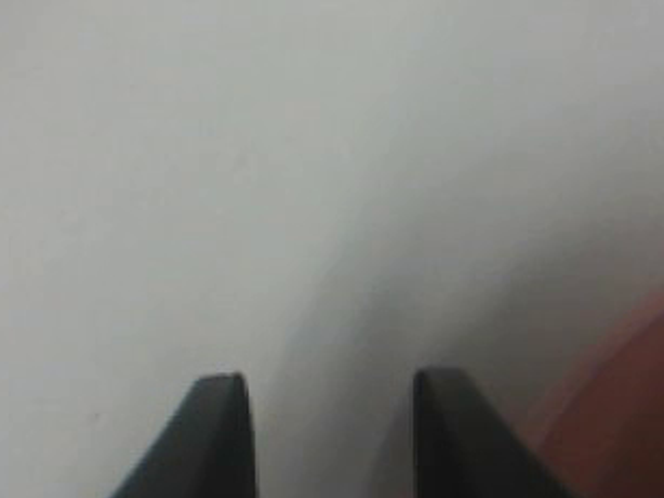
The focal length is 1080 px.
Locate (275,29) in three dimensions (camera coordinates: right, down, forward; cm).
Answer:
(-1.2, -4.5, 22.0)

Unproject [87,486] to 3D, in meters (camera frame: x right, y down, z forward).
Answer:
(-0.045, 0.043, 0.203)

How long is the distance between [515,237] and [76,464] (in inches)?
3.79

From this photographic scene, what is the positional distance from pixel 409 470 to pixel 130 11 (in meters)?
0.11

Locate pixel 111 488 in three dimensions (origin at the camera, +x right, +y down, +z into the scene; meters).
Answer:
(-0.041, 0.044, 0.204)

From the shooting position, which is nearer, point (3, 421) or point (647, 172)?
point (3, 421)

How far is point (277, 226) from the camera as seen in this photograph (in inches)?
8.46

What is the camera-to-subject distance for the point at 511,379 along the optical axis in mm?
218

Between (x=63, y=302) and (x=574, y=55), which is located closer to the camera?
(x=63, y=302)

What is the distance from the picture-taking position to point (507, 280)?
0.724ft

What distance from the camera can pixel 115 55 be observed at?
0.21 metres

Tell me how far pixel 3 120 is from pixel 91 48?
0.02 meters

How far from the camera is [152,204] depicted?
211 millimetres

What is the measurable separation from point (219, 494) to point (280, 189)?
126mm

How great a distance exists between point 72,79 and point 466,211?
8.4 cm

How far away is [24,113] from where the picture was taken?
21.0cm

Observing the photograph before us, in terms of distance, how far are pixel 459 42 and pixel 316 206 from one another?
47mm

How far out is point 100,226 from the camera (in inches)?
8.24

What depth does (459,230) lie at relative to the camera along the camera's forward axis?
22.1cm

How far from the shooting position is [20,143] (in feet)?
0.69

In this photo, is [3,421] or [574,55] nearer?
[3,421]
